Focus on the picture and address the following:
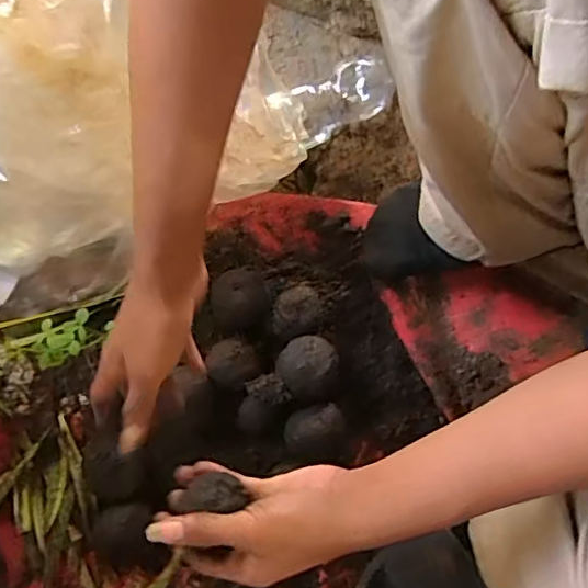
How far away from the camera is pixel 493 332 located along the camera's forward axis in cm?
64.8

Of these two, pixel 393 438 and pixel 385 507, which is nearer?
pixel 385 507

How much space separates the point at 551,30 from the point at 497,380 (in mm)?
455

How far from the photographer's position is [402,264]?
61.4 cm

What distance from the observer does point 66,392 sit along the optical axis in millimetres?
659

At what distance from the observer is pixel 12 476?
0.63 m

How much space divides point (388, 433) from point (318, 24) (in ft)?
1.51

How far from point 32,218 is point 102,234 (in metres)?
0.07

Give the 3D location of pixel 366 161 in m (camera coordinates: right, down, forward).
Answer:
(0.080, -0.144, 0.705)

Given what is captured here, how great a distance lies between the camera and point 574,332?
64.2cm

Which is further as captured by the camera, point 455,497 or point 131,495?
point 131,495

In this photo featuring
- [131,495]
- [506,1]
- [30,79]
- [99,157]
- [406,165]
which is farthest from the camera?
[406,165]

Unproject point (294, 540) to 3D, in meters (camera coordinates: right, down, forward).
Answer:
(0.000, 0.147, 0.378)

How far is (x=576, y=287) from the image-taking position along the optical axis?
64.5 centimetres

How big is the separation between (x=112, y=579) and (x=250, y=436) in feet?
0.63

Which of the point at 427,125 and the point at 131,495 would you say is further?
the point at 131,495

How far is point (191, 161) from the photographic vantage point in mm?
354

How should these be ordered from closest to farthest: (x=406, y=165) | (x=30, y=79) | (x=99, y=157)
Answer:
(x=30, y=79) → (x=99, y=157) → (x=406, y=165)

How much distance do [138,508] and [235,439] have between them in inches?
4.34

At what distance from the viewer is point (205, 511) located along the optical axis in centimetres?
39.5

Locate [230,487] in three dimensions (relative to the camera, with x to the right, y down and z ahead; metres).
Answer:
(-0.041, 0.126, 0.415)

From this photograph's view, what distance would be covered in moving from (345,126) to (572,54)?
0.47m

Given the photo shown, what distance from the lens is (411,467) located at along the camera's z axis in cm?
37.8
